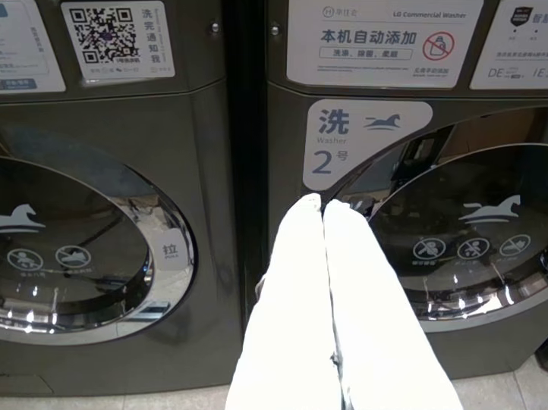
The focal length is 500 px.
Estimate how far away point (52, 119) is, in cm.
57.8
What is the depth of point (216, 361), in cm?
113.1
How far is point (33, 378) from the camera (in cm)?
111.5
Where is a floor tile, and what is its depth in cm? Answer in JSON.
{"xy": [490, 395], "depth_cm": 125.6}
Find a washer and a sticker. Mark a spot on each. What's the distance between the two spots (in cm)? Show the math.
Washer: at (510, 111), depth ≈ 60.6 cm
Sticker: at (369, 39), depth ≈ 51.8 cm
Difference in the image plane ≈ 19.4 cm
Depth difference = 60.6 - 51.8 = 8.8 cm
Distance = sqrt(difference in the image plane^2 + depth difference^2) = sqrt(19.4^2 + 8.8^2) = 21.3 cm
